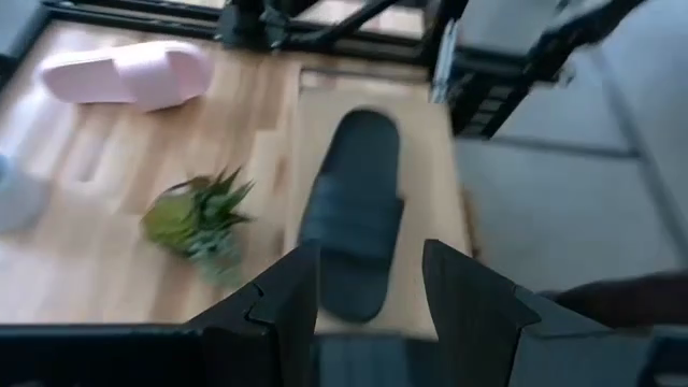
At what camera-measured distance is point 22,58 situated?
1.959 ft

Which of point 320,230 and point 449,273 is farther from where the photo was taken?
point 320,230

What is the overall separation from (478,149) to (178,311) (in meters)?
1.684

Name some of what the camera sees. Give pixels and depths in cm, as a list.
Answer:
- black slide [355, 215]: 33.0 cm
- paler wood board [430, 215]: 40.2 cm

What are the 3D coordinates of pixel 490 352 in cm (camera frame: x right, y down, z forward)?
(2.7, 2.9, 6.5)

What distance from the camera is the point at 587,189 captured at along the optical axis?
5.894ft

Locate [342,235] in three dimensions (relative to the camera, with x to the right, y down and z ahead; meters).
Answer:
(-0.004, 0.036, 0.320)

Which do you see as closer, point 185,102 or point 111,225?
point 111,225

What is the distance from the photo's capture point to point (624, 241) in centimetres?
167.6

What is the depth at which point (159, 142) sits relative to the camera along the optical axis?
22.16 inches

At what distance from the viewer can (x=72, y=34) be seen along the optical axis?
0.643m

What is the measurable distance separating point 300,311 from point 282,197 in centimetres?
47.9

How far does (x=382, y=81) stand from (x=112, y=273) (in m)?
0.566

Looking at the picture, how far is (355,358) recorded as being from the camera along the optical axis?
271 millimetres

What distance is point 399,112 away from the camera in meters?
0.468

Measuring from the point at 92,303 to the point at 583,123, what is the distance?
2419 millimetres

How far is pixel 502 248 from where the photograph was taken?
5.104 ft

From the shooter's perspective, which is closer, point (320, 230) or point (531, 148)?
point (320, 230)
